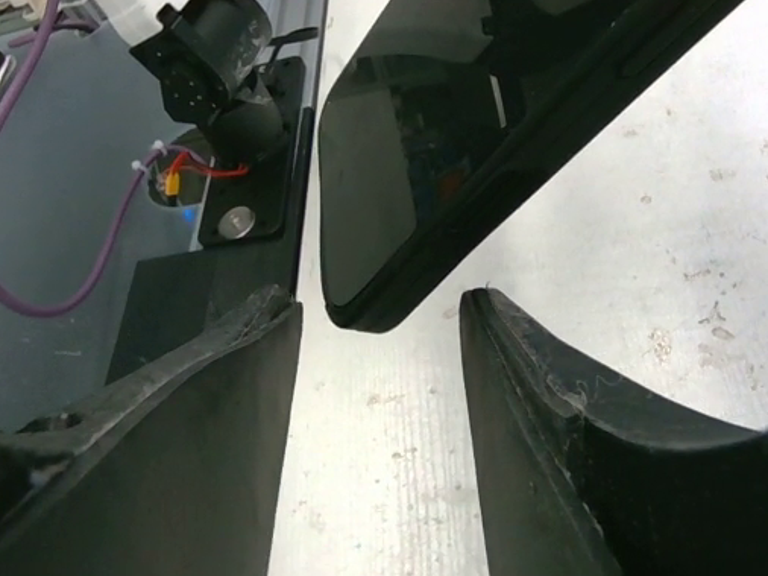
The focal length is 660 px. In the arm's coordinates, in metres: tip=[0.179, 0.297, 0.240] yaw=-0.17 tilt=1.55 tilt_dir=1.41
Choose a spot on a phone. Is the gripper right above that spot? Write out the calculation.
Phone: at (500, 69)
Where the gripper would land: (376, 301)
Offset right in the image ≈ 0.036 m
Offset up in the image ≈ 0.013 m
Image right, in the arm's axes = (cos(yaw), sin(yaw)) = (cos(-0.17), sin(-0.17)) = (0.986, -0.169)
Image up, in the arm's axes = (-sin(yaw), cos(yaw)) = (0.169, 0.986)
Move = offset right · image right + offset up · image up = 0.036 · (0.986, -0.169) + 0.013 · (0.169, 0.986) = (0.038, 0.007) m
New position = tip + move = (0.179, 0.297) + (0.038, 0.007) = (0.217, 0.304) m
Length of the move = √(0.038² + 0.007²) = 0.039 m
Lined up (within 0.02 m)? 0.039 ≥ 0.02, so no
